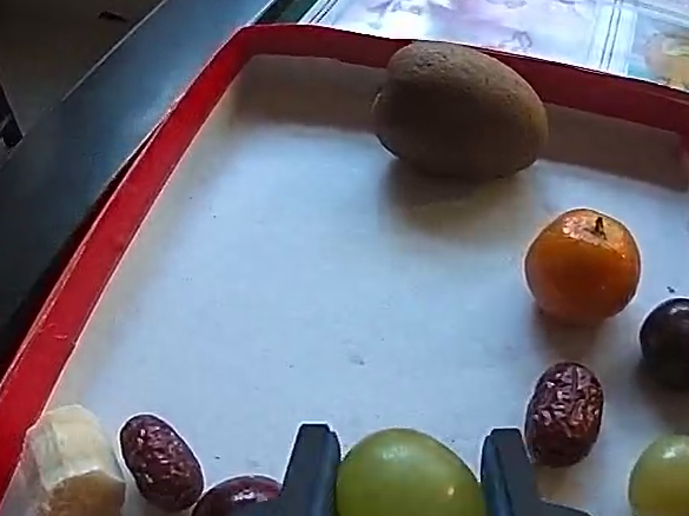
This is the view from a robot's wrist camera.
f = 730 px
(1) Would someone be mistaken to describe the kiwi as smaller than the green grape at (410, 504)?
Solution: yes
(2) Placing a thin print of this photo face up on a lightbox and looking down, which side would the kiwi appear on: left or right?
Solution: right
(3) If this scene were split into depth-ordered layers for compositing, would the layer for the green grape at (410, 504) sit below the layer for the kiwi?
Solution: no
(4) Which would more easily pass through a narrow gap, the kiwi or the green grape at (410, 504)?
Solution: the green grape
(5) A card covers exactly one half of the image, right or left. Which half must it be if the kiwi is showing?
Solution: left
